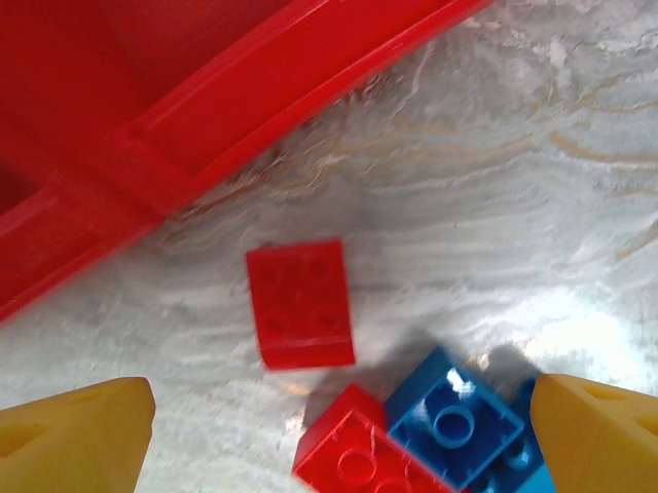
finger alignment to the blue lego located at <444, 415> (centimeters):
right 3.5, down 3.5
jaw tips to the red lego located at <298, 281> forward along the gripper's axis (centimeters):
4.2
fingers to the red tray located at <136, 103> forward along the gripper's axis (centimeters):
5.6
